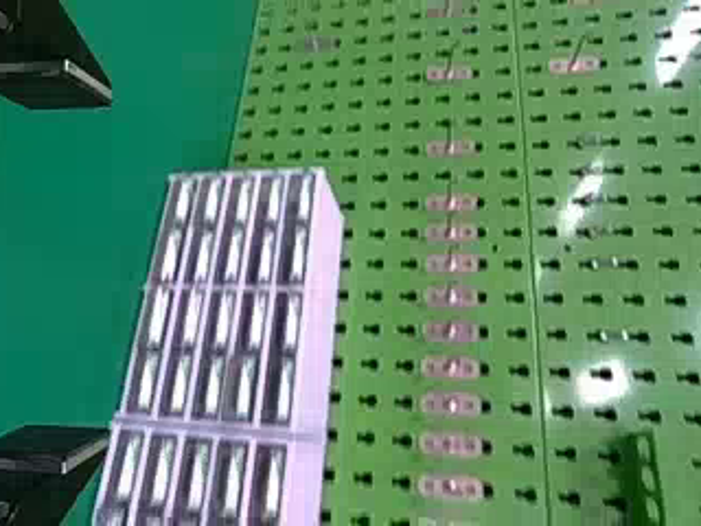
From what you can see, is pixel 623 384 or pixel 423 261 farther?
pixel 423 261

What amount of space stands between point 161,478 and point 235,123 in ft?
1.992

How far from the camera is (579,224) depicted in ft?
2.247

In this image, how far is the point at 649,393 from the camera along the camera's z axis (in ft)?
1.940

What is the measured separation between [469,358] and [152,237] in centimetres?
45.2

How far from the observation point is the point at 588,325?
2.077 ft

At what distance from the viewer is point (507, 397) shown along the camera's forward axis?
2.024 ft

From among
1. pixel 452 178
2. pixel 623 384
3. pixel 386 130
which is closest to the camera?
pixel 623 384

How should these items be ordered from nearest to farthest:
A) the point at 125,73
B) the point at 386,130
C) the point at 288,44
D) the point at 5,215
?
the point at 5,215 → the point at 125,73 → the point at 386,130 → the point at 288,44

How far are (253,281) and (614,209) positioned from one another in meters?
0.516

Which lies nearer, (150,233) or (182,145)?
(150,233)

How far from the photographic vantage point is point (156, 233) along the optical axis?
2.031 feet

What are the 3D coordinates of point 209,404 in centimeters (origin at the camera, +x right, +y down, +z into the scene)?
(-15.8, 15.8, 51.9)

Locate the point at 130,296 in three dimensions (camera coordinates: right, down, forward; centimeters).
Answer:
(-27.1, 4.2, 57.0)

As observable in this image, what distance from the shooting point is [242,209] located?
1.979ft

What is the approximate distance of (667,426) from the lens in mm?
576

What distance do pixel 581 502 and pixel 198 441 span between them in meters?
0.450

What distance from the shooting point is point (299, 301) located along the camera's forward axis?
1.802 ft

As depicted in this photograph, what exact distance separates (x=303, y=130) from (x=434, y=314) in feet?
1.318

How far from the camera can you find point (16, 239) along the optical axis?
0.411 m

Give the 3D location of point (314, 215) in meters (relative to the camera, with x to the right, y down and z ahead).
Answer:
(-0.045, -0.058, 0.587)

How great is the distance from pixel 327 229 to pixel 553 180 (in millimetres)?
349

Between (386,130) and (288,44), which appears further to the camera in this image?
(288,44)
